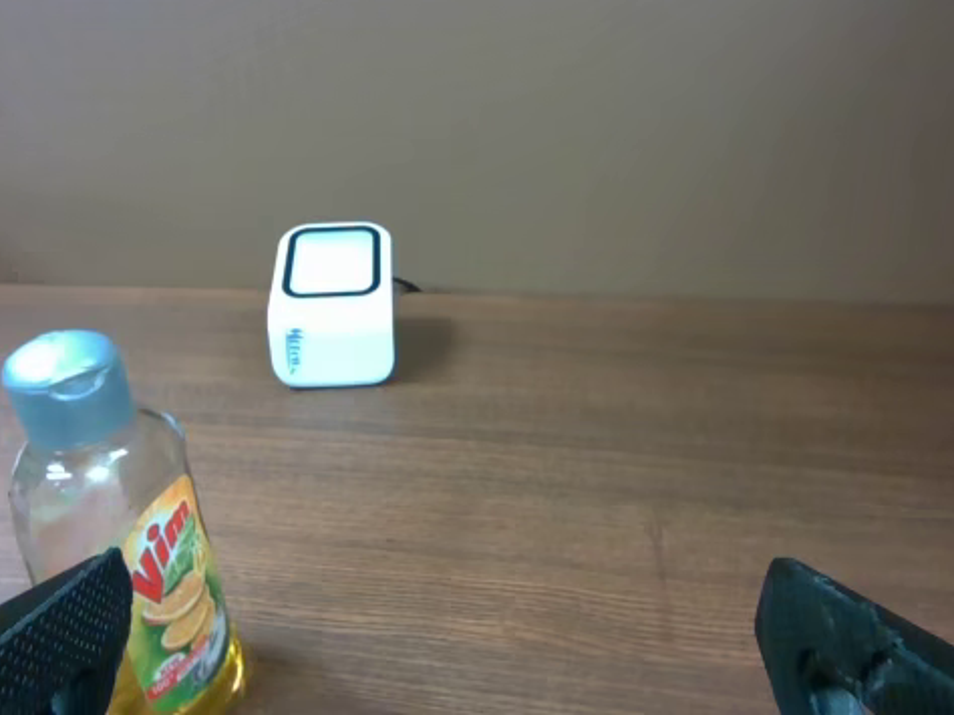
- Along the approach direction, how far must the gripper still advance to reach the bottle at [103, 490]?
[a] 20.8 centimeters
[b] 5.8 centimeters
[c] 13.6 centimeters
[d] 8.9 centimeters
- [d]
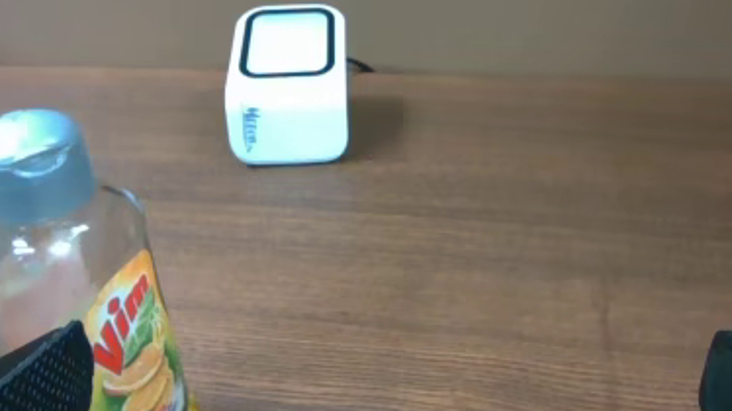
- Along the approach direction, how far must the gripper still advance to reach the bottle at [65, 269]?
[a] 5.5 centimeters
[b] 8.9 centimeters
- [b]
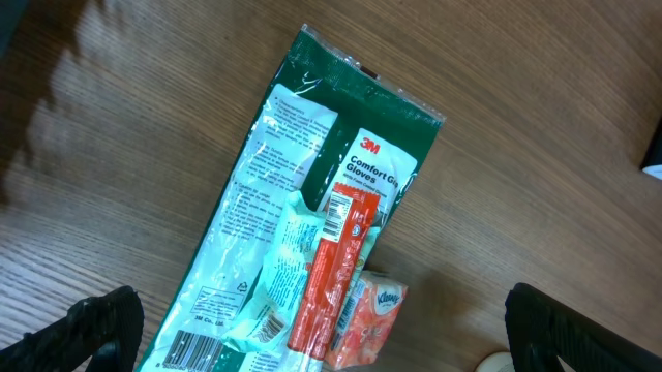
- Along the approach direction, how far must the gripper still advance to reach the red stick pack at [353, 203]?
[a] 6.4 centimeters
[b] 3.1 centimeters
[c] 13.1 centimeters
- [c]
